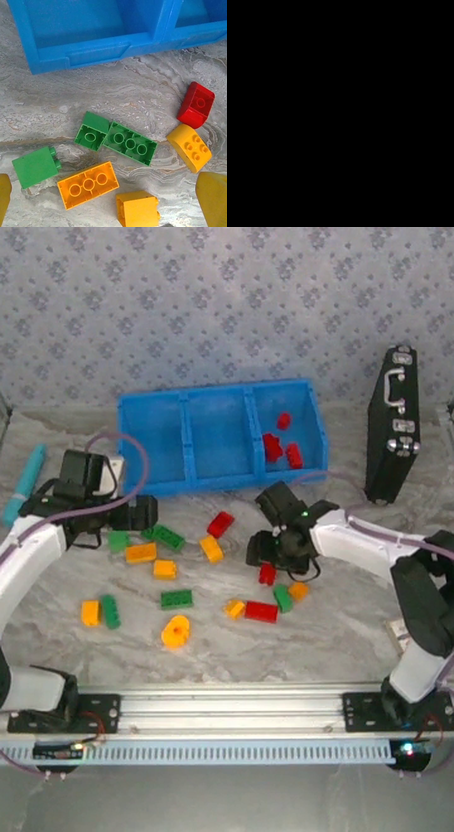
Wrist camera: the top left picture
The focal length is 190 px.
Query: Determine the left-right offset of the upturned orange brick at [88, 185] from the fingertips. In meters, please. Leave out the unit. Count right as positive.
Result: -0.015
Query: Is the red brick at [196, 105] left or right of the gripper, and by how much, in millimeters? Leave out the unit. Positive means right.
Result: +129
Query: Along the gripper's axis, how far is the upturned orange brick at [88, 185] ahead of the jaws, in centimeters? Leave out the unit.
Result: 8.7
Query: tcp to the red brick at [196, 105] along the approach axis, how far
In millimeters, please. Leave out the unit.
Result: 165
